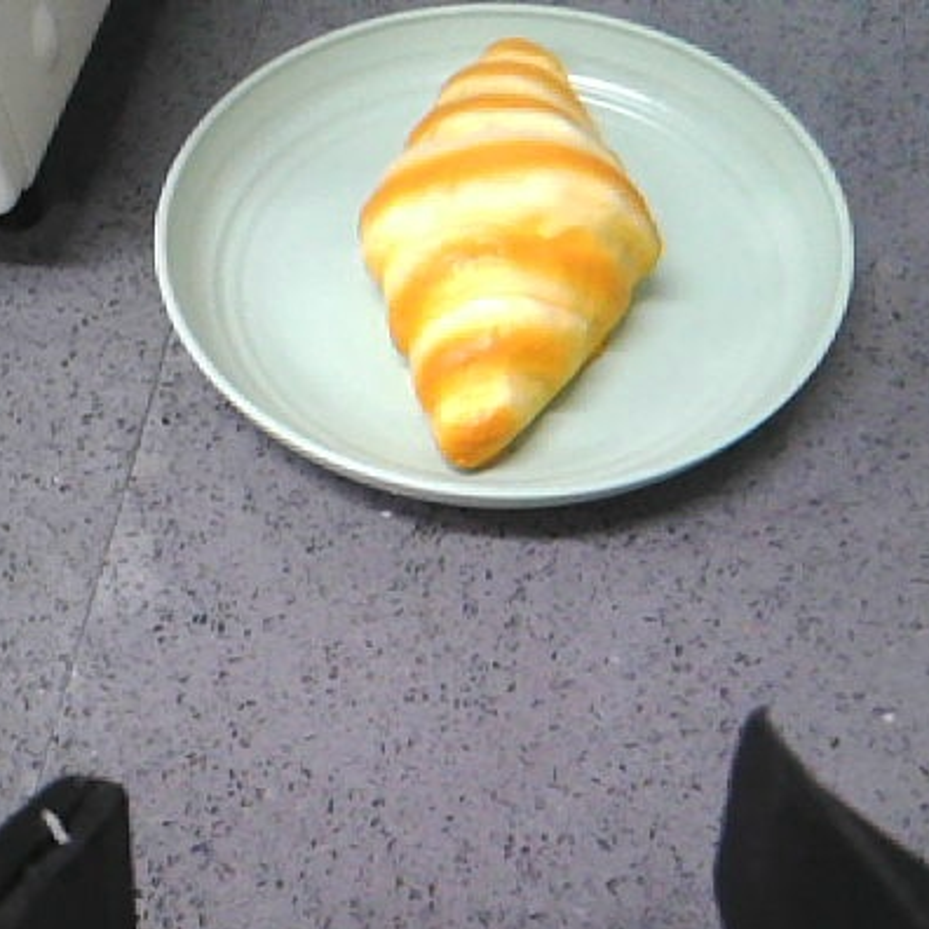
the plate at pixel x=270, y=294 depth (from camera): 34.8 centimeters
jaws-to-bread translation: 2.5 centimeters right, then 3.8 centimeters up, then 21.2 centimeters forward
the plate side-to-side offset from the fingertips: 4.3 centimeters left
